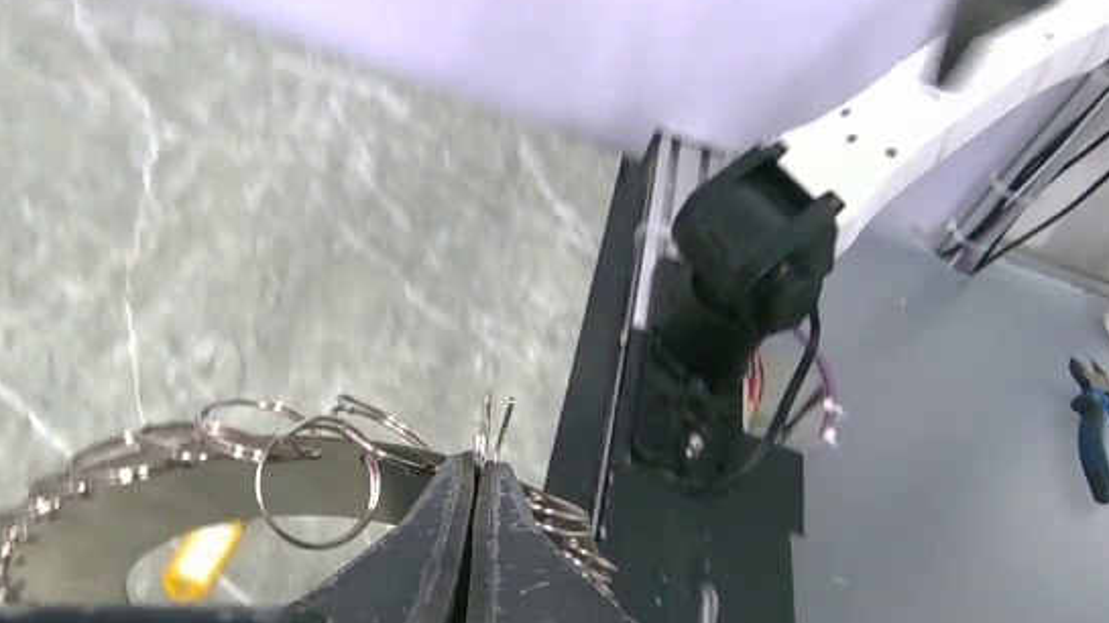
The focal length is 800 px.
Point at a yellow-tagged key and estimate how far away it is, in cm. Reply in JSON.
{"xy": [206, 550], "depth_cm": 37.8}
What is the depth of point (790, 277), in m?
0.430
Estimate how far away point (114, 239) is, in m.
0.492
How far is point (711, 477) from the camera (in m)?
0.475
